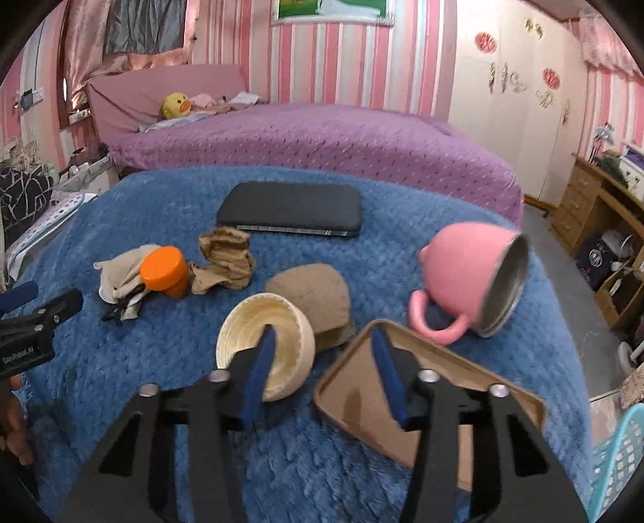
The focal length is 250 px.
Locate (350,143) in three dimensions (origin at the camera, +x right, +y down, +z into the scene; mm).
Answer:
(94, -413, 771)

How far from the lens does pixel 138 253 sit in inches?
7.18

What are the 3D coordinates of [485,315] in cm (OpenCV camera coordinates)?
(12.7, 4.0, 16.1)

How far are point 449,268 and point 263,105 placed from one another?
234.9 centimetres

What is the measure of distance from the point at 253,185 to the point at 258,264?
122 mm

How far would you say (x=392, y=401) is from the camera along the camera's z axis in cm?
7.5

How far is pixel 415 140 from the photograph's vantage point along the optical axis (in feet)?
2.529

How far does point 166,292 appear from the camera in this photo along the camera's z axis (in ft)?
0.552

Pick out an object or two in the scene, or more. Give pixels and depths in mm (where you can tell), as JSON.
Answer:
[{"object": "tan phone case", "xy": [364, 396], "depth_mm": 124}, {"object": "pink mug", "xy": [467, 278], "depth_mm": 134}, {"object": "cream bowl", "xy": [250, 334], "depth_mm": 138}, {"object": "blue basket", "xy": [616, 455]}]

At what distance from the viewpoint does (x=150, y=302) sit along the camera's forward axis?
0.552 ft

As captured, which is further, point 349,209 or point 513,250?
point 349,209

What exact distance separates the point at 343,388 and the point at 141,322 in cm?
15.8

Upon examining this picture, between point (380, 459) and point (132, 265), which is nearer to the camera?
point (380, 459)

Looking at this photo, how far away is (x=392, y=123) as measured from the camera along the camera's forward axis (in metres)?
1.081

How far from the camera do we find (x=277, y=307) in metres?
0.138

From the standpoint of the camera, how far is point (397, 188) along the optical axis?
0.306 meters

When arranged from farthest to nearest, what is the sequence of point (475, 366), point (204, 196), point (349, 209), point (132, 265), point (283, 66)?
point (283, 66) → point (204, 196) → point (349, 209) → point (132, 265) → point (475, 366)

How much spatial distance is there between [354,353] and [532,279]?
209mm
